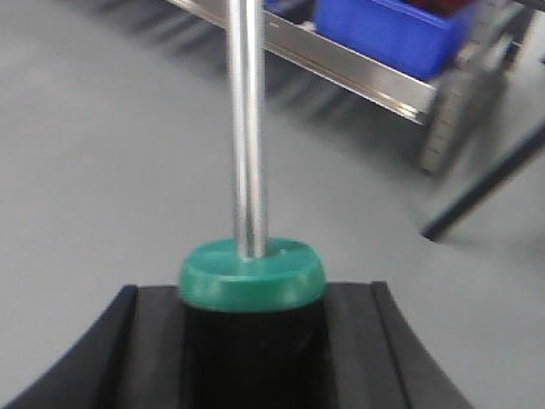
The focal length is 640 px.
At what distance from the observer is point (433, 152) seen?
1.74 meters

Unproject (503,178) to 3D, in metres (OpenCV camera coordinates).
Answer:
(0.502, -0.057, 1.413)

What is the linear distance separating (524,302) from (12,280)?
3.842 feet

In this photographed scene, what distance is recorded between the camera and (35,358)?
1296 millimetres

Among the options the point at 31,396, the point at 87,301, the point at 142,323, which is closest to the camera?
the point at 31,396

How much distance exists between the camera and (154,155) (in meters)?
1.72

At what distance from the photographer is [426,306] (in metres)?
1.50

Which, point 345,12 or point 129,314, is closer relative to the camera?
point 129,314

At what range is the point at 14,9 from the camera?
83.32 inches

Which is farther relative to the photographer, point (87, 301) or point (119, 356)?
point (87, 301)

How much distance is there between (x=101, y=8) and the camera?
2185mm

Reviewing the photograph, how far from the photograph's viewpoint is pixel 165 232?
1.55 m

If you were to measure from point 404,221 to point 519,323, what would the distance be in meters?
0.36

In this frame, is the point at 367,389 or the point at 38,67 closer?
the point at 367,389

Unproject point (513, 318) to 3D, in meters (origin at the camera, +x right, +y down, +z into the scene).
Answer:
(0.551, 0.259, 1.509)

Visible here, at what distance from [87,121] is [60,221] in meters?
0.37

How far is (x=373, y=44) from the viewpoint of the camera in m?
1.51

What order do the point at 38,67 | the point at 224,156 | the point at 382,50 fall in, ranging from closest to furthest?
the point at 382,50 → the point at 224,156 → the point at 38,67

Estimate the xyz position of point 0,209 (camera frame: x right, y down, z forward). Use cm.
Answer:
(-65.5, 1.2, 153.4)

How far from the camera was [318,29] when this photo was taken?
1580 millimetres

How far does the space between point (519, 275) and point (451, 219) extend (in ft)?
0.71

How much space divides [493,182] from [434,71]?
0.29 meters

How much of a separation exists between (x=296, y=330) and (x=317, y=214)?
5.073 ft
